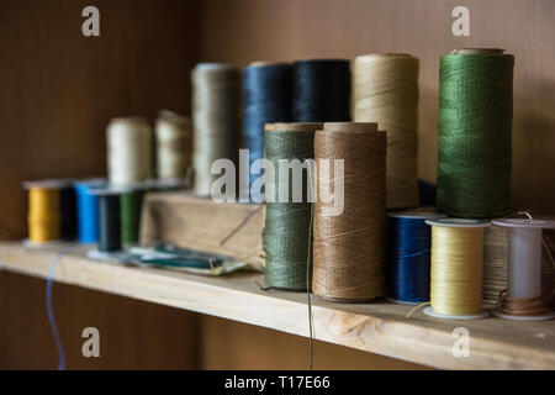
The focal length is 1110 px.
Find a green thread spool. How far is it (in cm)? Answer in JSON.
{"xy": [475, 132], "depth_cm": 77.8}
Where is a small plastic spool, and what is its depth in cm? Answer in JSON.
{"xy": [456, 226], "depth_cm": 72.9}
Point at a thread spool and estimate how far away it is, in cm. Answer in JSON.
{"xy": [357, 217], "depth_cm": 75.6}
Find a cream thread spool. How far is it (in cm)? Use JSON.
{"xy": [392, 116], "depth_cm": 82.2}
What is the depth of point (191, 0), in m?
1.165
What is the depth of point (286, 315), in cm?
77.9
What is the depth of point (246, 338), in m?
1.154
